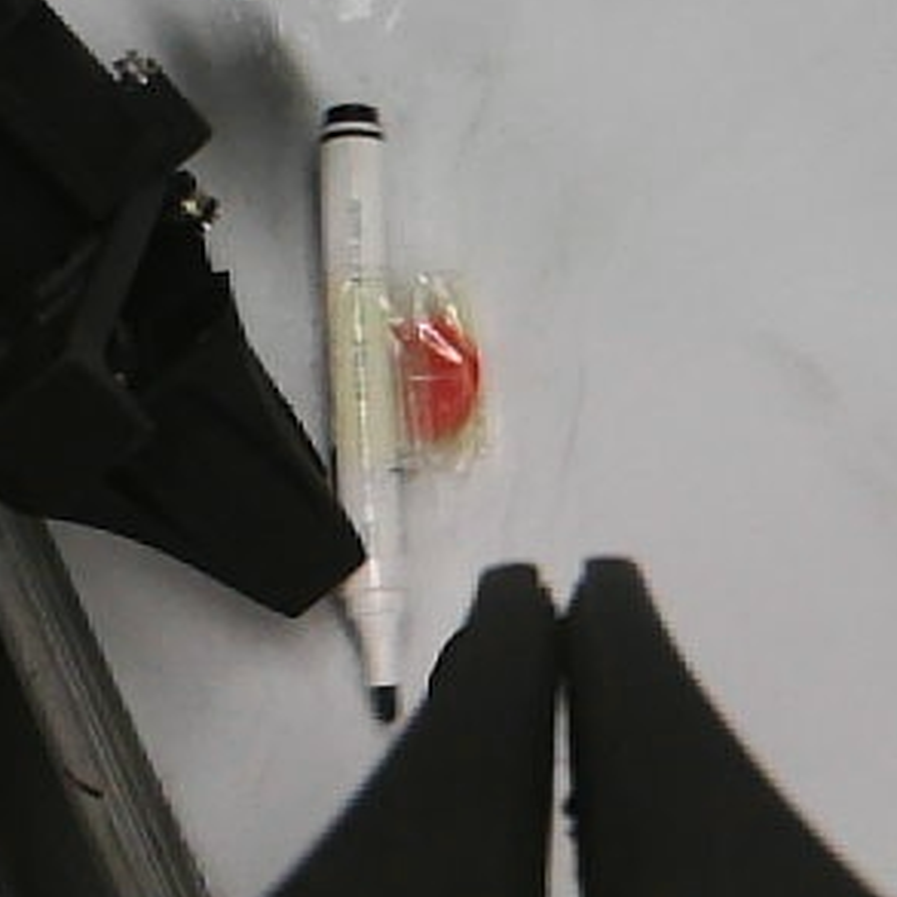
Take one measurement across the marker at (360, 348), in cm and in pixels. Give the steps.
Physical size ≈ 14.5 cm
Edges: (346, 105), (382, 716)
Size in pixels = √((382 - 346)² + (716 - 105)²) = 612 px
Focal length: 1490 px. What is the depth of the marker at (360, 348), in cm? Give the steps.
Depth = focal length × physical size / size in pixels = 1490 × 14.5 / 612 = 35.3 cm
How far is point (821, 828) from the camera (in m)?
0.294
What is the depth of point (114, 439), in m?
0.257
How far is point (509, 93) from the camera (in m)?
0.364
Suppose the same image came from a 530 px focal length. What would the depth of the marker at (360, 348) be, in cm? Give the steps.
Depth = focal length × physical size / size in pixels = 530 × 14.5 / 612 = 12.6 cm
